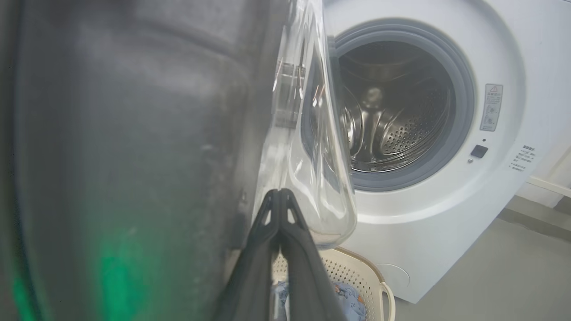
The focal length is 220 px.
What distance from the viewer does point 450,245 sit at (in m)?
0.47

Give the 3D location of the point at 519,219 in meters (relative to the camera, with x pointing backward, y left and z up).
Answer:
(-1.048, -1.177, -0.324)

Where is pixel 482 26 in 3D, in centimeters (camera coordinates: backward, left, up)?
(-31.3, -29.4, 19.0)

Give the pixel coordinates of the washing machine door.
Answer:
[134,155]

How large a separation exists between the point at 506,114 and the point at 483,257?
75.4 cm

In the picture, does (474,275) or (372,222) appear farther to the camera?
(474,275)

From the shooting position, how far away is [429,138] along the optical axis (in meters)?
0.44

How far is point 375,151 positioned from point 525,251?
39.67 inches

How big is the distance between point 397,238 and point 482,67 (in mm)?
381

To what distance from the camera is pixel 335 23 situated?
371 millimetres

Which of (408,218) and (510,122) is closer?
(510,122)

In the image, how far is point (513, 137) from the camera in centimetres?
36.4

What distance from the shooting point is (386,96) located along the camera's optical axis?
446mm

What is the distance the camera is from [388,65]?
0.41m

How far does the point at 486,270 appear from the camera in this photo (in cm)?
75.4

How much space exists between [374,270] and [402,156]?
0.28 metres

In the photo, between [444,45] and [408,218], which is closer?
[444,45]

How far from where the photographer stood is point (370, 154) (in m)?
0.50
